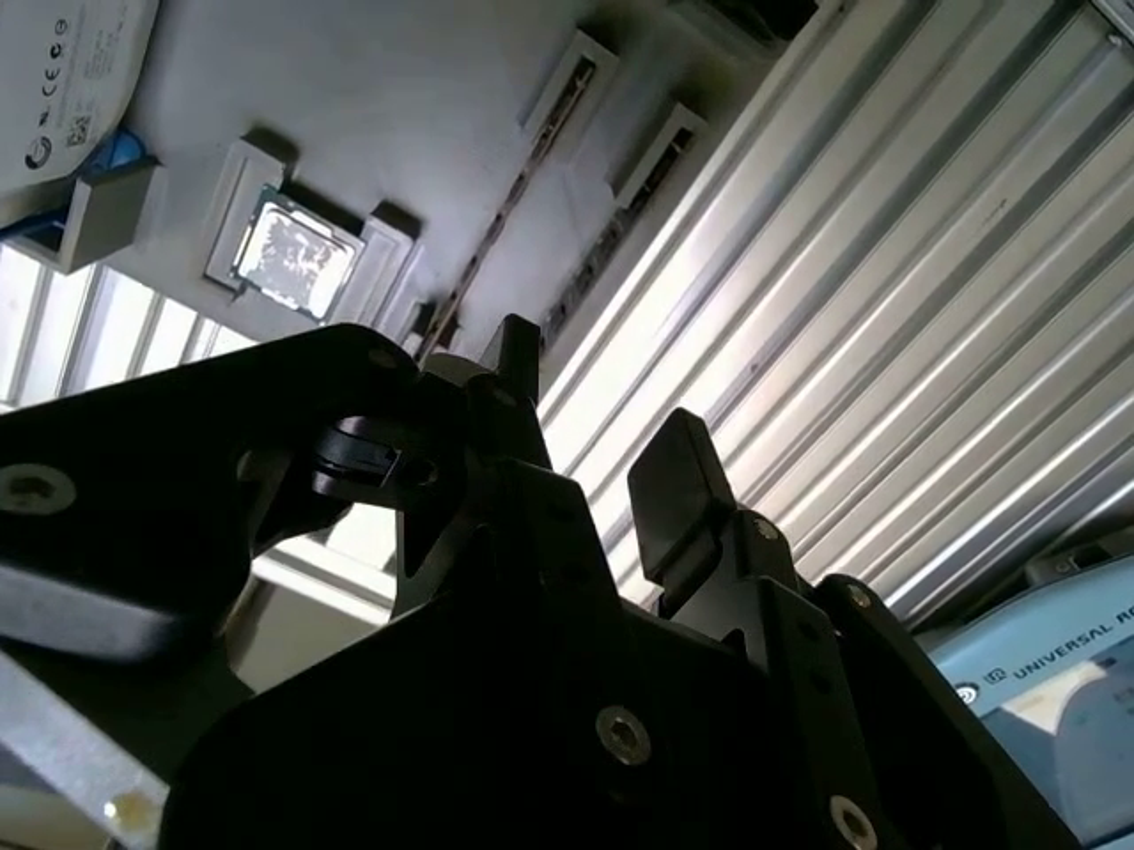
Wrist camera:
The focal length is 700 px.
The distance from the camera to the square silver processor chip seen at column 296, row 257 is 24 centimeters.
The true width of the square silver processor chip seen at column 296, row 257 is 4 centimeters.
